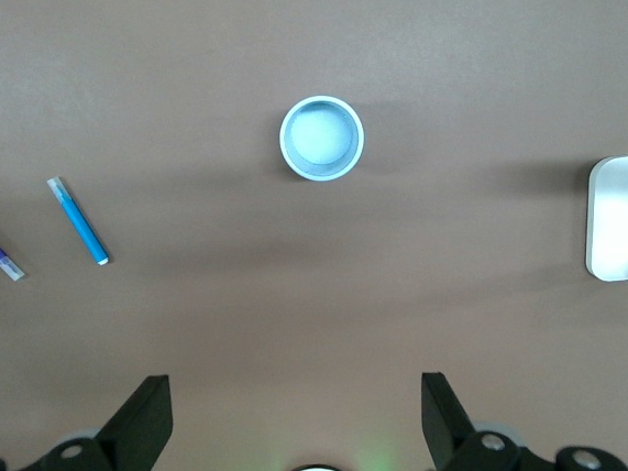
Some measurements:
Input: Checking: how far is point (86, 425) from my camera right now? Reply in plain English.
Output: It's 696 millimeters away.
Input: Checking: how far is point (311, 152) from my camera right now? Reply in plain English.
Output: It's 536 millimeters away.
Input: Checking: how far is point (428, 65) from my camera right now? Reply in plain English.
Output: It's 511 millimeters away.
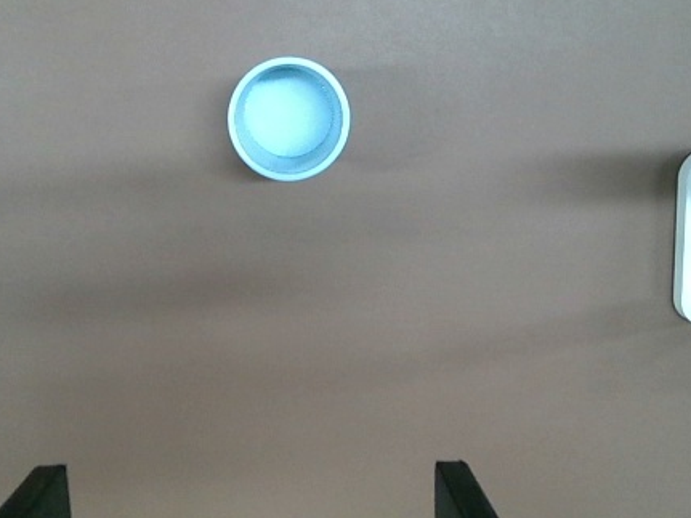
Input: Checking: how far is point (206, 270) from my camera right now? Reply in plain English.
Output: It's 579 millimeters away.
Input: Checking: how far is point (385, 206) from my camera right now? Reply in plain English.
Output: It's 571 millimeters away.
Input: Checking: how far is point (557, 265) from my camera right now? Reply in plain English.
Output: It's 596 millimeters away.
